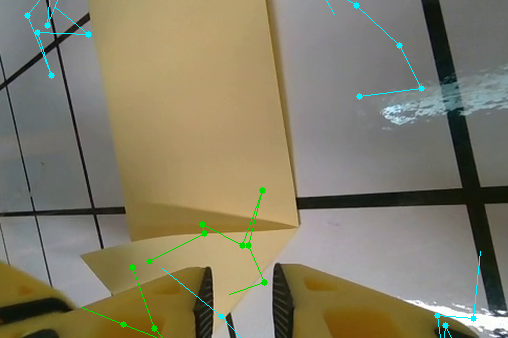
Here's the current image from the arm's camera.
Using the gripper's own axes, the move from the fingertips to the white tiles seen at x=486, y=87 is 5.4 cm right, 4.1 cm up and 1.9 cm forward.
